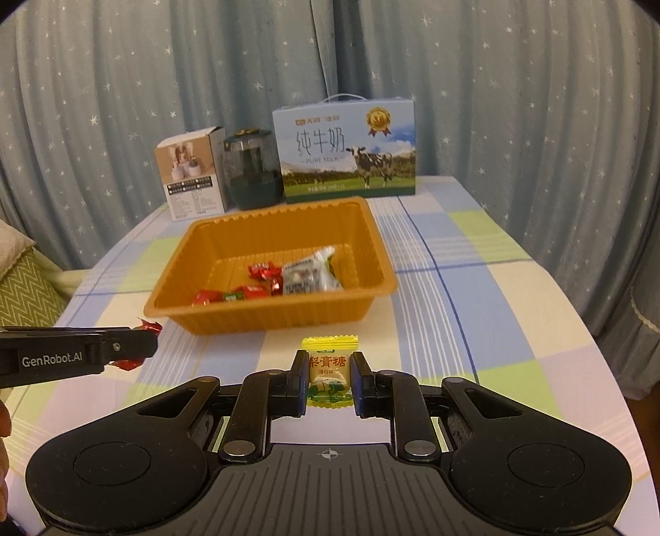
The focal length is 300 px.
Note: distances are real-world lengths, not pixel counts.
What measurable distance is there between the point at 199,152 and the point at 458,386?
64.5cm

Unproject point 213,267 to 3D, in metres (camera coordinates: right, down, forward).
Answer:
(-0.181, -0.027, 0.457)

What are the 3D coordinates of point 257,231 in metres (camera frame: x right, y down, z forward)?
(-0.109, -0.081, 0.454)

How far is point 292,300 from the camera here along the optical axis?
0.29 metres

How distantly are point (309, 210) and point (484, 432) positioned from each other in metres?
0.42

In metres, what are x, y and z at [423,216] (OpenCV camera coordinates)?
(0.171, -0.126, 0.535)

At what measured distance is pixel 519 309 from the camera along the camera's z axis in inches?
12.86

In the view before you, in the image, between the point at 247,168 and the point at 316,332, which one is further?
the point at 247,168

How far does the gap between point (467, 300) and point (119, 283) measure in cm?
55.8

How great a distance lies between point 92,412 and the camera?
255 millimetres

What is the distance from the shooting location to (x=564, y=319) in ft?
0.98

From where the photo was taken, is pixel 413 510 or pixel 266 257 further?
pixel 266 257

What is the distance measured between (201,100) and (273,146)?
12.89 inches

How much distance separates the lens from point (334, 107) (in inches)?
20.27

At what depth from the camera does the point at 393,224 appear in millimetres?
519

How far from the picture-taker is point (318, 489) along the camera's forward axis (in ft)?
0.15

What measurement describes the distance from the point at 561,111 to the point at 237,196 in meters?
0.98

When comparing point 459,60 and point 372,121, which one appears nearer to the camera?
point 372,121

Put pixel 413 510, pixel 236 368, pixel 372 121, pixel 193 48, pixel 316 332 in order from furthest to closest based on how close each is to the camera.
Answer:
pixel 193 48 → pixel 372 121 → pixel 316 332 → pixel 236 368 → pixel 413 510

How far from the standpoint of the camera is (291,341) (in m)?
0.33

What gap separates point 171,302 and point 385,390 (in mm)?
321

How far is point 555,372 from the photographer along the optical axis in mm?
247

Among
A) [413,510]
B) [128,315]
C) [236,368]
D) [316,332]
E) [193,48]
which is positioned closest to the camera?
[413,510]
